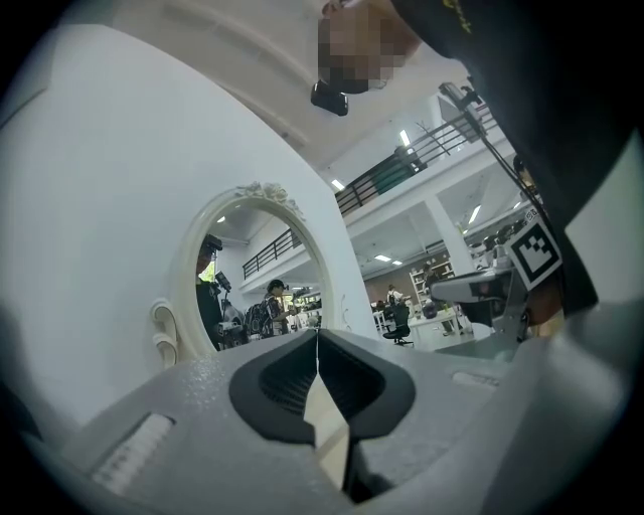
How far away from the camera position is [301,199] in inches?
29.17

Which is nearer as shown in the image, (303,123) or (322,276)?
(322,276)

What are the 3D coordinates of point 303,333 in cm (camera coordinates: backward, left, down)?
(-9.9, 1.2, 5.4)

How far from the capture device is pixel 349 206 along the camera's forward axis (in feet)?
11.17

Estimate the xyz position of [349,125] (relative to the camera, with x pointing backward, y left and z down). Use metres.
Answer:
(-3.316, -0.798, -3.528)

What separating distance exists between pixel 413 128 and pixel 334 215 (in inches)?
192.22

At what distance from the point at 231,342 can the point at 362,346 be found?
1.106ft

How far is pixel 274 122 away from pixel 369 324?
482.4 cm

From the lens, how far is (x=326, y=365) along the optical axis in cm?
9.3

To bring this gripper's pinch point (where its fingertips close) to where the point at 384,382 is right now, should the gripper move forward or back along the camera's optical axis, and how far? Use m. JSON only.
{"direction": "back", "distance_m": 0.061}

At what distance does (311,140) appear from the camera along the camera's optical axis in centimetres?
369.3

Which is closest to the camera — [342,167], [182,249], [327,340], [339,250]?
[327,340]

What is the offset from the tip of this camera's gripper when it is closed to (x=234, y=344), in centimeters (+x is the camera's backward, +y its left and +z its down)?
(-18.0, 20.0, 14.8)

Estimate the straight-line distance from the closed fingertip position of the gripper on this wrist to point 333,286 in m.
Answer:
0.50

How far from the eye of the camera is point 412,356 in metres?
0.06

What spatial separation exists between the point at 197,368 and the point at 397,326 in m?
3.94

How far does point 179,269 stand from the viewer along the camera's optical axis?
240 millimetres

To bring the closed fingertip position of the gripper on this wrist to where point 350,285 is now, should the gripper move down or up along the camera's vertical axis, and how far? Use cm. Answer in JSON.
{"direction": "down", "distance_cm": 9.9}

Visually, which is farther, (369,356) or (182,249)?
(182,249)

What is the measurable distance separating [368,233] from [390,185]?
1.13 m

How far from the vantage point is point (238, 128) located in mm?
593

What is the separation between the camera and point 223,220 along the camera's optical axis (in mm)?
379

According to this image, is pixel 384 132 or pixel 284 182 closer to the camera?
pixel 284 182

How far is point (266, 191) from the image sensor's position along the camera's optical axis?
0.50 m

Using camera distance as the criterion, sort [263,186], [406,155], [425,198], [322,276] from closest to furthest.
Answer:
1. [263,186]
2. [322,276]
3. [425,198]
4. [406,155]

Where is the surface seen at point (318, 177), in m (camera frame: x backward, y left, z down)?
(-1.147, 0.013, -0.633)

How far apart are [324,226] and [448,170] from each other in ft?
9.74
